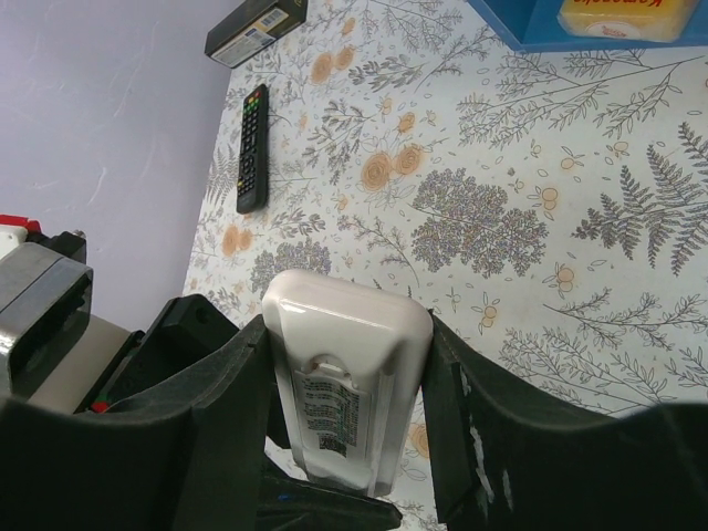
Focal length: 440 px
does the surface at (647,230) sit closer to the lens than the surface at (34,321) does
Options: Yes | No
No
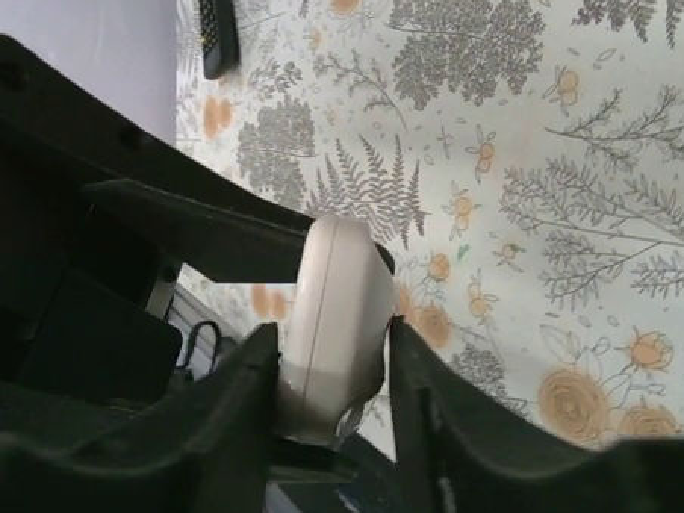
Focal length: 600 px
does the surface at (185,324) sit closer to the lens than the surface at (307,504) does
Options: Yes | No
No
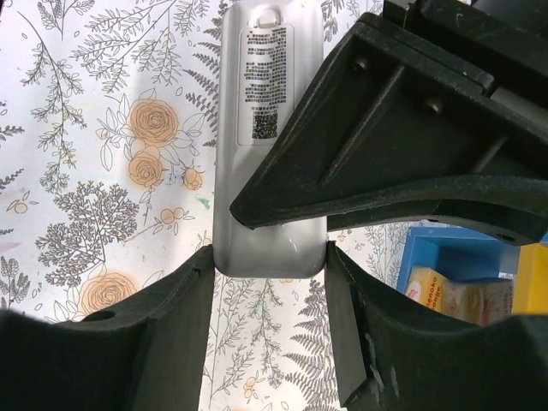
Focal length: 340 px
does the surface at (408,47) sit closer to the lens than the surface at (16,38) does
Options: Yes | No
Yes
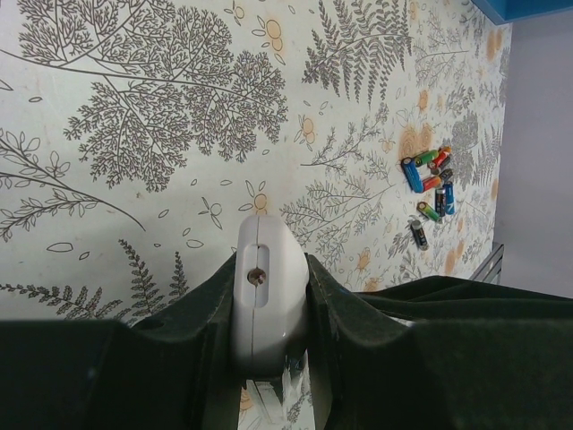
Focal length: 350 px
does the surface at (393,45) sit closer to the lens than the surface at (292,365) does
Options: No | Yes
No
